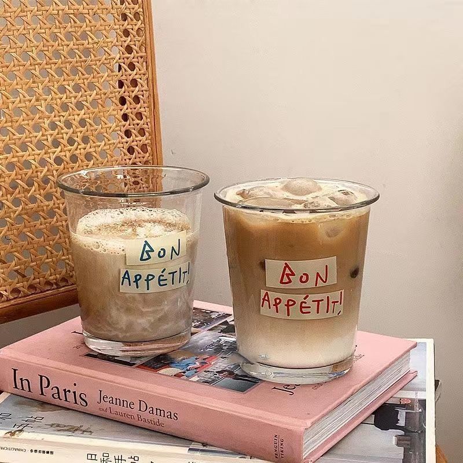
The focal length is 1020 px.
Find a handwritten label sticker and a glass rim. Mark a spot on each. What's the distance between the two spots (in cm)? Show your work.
Handwritten label sticker: pixel (301, 305), depth ≈ 54.4 cm
Glass rim: pixel (299, 210), depth ≈ 52.9 cm
Offset across the image ≈ 5.0 cm
Depth offset = 54.4 - 52.9 = 1.5 cm
Straight-line distance = √(offset across the image² + depth offset²) = √(5.0² + 1.5²) = 5.2 cm
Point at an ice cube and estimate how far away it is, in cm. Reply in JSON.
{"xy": [269, 202], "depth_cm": 54.5}
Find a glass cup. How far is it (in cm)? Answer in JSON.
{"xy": [297, 274], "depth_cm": 54.1}
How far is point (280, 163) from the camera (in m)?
0.783
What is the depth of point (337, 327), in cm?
55.5
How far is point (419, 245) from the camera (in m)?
0.779
